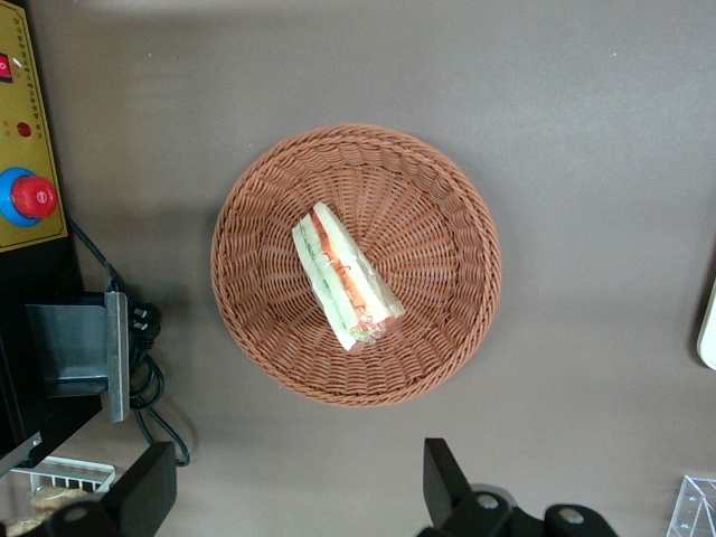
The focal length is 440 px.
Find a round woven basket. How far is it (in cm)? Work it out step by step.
Location: (446, 213)
Endpoints: (210, 265), (501, 265)
Apparent size = 501 - 210 = 291 px
Physical size ~ 29.3 cm
Distance from the camera = focal length * physical size / apparent size = 440 * 29.3 / 291 = 44.3 cm
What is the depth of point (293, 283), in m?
0.488
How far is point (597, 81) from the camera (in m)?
0.421
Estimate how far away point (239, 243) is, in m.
0.461
